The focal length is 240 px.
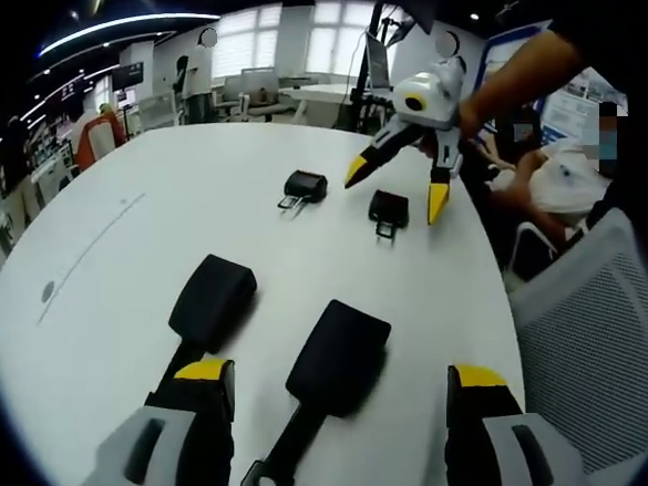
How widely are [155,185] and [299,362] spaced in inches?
16.07

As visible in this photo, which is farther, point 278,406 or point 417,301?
point 417,301

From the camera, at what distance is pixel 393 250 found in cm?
25.7

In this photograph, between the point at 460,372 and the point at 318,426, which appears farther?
the point at 318,426

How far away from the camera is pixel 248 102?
223.5 centimetres

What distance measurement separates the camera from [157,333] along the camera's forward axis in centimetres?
15.7

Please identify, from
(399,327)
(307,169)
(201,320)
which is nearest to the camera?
(201,320)

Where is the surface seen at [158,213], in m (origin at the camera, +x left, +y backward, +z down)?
(0.242, -0.282, -0.047)

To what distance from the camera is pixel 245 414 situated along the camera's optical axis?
4.85 inches

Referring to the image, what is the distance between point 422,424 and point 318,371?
9.1 centimetres

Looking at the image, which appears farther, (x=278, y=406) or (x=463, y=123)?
(x=463, y=123)

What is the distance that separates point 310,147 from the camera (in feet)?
1.59

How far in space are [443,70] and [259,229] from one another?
1.000 ft

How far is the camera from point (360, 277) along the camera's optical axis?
22.5 centimetres

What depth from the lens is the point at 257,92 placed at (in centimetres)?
243.0

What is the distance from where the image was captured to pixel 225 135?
1.802 feet

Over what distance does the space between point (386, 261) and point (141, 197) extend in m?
0.41

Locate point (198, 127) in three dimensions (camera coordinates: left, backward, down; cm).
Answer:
(42.3, -64.2, -39.1)

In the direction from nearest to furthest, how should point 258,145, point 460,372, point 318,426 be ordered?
point 460,372
point 318,426
point 258,145

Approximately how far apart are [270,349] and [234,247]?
123mm

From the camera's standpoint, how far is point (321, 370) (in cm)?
12.9

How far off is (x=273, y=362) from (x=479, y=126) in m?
0.38

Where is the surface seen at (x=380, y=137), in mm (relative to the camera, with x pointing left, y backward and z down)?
(-76, -294, -146)
